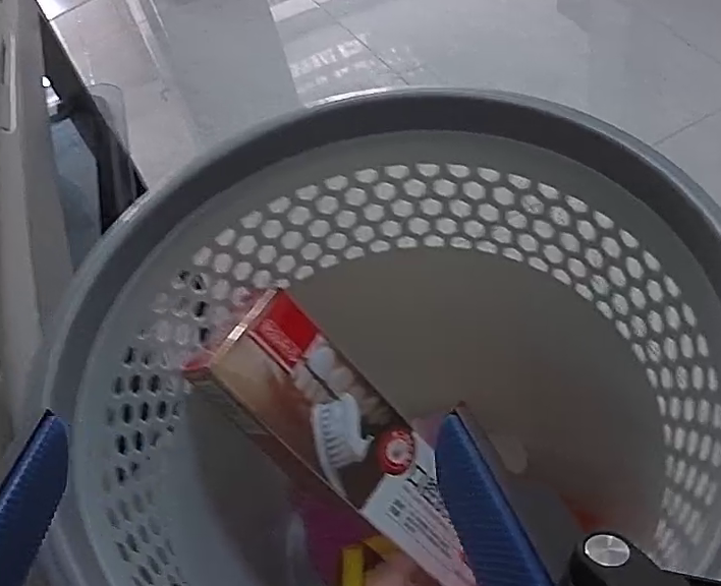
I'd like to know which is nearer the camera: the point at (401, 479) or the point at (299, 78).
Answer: point at (401, 479)
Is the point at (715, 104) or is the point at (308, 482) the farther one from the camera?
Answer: point at (715, 104)
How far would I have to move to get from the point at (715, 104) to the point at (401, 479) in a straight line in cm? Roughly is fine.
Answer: 138
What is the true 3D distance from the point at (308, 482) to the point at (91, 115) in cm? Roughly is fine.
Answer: 93
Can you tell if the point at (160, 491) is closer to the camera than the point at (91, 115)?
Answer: Yes.
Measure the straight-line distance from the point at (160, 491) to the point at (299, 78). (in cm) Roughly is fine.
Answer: 146
